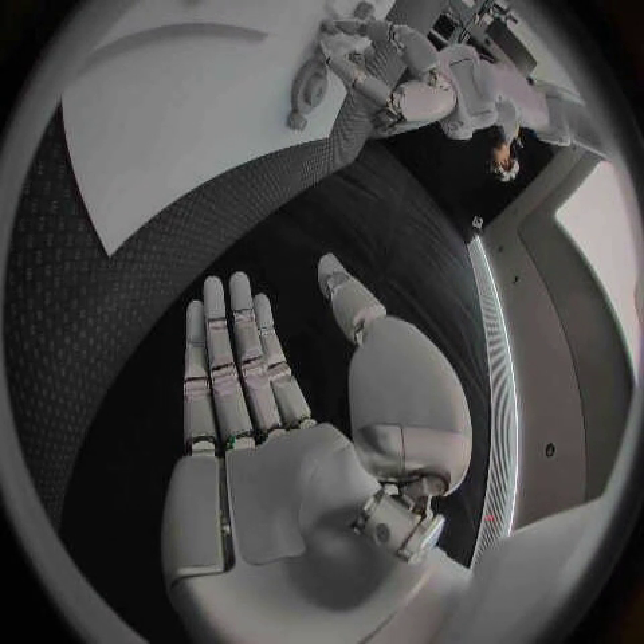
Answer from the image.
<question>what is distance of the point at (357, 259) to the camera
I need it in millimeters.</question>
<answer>401 millimeters.</answer>
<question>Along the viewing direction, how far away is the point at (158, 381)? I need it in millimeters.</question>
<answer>161 millimeters.</answer>
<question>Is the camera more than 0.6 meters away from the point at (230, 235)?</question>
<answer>No.</answer>
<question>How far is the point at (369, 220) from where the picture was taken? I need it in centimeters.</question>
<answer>46.5 centimeters.</answer>
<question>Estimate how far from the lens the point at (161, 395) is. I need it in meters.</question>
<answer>0.159 meters.</answer>
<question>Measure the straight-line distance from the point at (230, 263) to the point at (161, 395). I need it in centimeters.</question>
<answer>18.1 centimeters.</answer>
